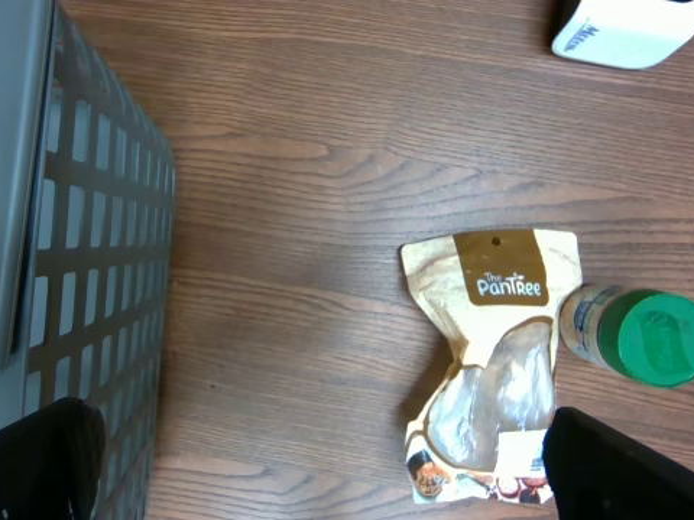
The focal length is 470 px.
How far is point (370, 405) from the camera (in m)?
0.409
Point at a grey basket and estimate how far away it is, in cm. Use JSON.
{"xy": [15, 165], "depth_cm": 12.7}
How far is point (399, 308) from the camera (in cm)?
40.7
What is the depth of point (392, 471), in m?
0.410
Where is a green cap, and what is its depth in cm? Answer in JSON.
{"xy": [657, 330], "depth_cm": 32.0}
